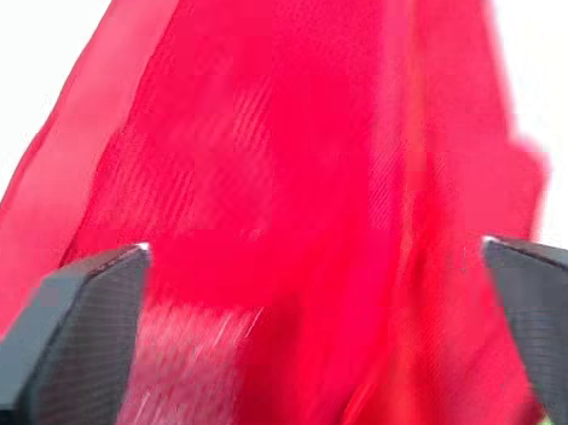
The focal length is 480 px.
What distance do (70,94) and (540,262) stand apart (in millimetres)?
179

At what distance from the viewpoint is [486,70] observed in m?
0.214

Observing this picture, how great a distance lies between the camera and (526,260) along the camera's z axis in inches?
3.48

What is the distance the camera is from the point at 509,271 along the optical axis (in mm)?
94

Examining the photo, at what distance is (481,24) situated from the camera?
230 millimetres

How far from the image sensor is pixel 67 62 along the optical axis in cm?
21.6

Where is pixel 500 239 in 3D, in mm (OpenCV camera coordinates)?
(46, 6, 100)

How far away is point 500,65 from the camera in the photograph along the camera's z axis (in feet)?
0.719

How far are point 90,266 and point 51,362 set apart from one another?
2.2cm

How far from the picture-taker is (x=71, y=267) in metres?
0.079

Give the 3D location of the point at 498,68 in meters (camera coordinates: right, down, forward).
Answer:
(0.099, -0.066, 0.218)

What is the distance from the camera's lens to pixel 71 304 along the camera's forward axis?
6.6cm

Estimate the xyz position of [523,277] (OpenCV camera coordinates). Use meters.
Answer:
(0.045, 0.012, 0.089)

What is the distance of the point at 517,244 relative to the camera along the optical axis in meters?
0.095

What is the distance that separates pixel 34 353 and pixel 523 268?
0.083m

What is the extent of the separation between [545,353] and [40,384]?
8.0 cm
